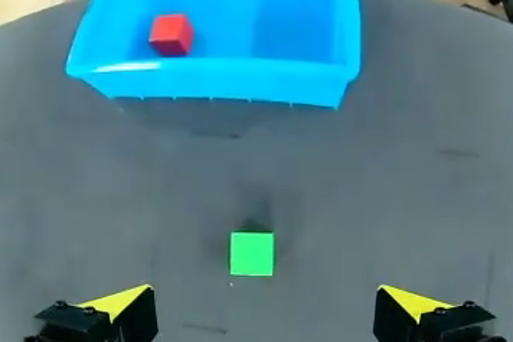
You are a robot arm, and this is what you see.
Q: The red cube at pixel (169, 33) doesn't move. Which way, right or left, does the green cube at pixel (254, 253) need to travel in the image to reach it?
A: Left.
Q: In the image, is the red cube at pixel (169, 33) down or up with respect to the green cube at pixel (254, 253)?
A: Up.
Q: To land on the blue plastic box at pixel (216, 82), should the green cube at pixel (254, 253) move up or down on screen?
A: Up.
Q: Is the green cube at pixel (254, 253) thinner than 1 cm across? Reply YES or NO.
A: NO.
